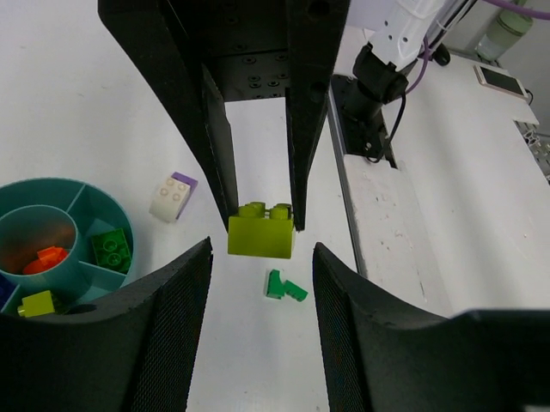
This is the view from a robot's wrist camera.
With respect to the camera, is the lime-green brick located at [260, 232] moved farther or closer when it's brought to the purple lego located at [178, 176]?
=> farther
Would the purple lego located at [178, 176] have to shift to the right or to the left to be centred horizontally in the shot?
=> right
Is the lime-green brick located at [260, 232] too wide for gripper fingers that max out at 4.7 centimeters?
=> No.
